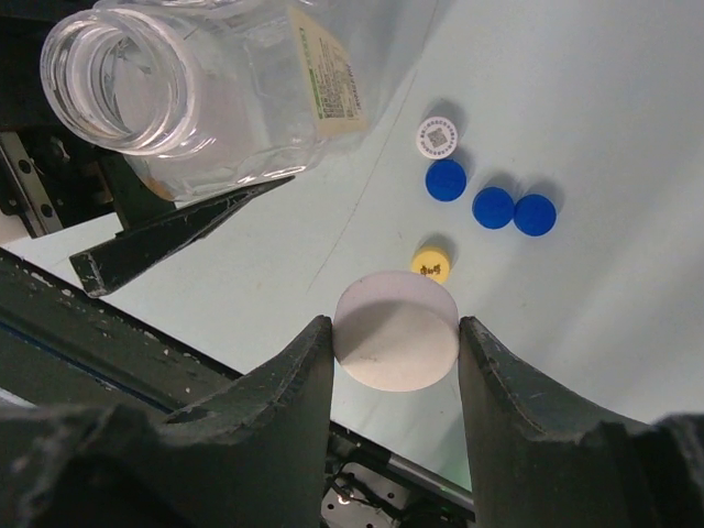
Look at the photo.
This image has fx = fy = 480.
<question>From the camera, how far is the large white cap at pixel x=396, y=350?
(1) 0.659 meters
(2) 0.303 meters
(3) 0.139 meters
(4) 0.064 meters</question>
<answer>(3)</answer>
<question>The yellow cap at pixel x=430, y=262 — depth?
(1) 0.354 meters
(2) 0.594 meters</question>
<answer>(1)</answer>
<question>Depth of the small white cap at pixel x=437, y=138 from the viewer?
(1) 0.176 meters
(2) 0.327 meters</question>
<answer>(2)</answer>
